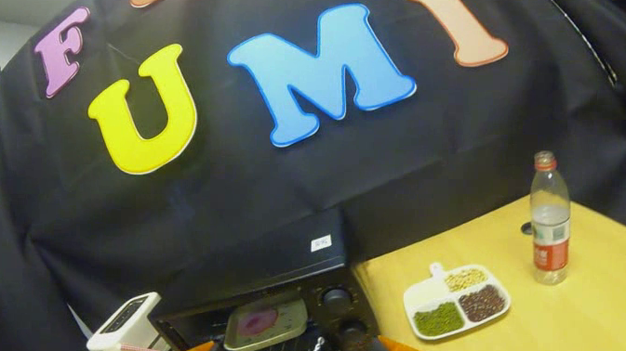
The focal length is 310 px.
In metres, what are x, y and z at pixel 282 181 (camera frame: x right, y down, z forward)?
(-0.064, 0.014, 0.629)

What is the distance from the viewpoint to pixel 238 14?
59.0 centimetres

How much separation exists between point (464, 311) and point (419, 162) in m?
0.355

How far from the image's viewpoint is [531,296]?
318 mm

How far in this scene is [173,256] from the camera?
0.672m

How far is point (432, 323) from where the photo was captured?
35.9cm

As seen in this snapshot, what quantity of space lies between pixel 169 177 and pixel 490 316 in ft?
2.305

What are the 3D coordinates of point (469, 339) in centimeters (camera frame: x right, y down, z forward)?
(22.0, 23.5, 30.3)

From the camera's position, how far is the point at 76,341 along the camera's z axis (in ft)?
2.126

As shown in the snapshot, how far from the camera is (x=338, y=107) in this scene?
603 mm

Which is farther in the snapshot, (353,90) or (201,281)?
(353,90)

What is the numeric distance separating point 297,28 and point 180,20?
294 millimetres

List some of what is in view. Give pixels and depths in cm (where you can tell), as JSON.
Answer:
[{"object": "plastic bottle", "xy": [550, 218]}, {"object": "white toaster", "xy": [125, 335], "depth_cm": 35.8}, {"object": "black electric oven", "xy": [286, 292]}]

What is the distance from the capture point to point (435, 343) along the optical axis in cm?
32.4

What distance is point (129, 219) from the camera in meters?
0.665

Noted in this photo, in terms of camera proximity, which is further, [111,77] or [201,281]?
[111,77]

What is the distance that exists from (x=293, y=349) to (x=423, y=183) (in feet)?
1.486
